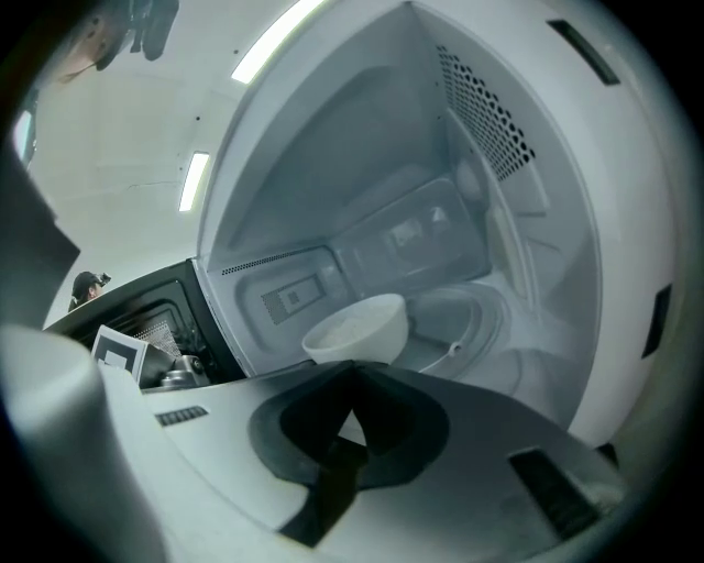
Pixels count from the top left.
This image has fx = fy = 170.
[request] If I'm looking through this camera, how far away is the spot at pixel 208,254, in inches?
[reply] 5.7 inches
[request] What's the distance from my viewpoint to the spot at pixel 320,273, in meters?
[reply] 0.358 meters
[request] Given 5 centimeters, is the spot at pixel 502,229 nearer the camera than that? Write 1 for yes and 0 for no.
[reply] 0
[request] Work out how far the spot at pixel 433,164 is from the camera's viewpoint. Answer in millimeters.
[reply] 170 millimeters
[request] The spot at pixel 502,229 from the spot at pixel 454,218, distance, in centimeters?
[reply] 18.6 centimeters
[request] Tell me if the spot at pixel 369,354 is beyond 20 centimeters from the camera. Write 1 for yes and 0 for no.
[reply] 0
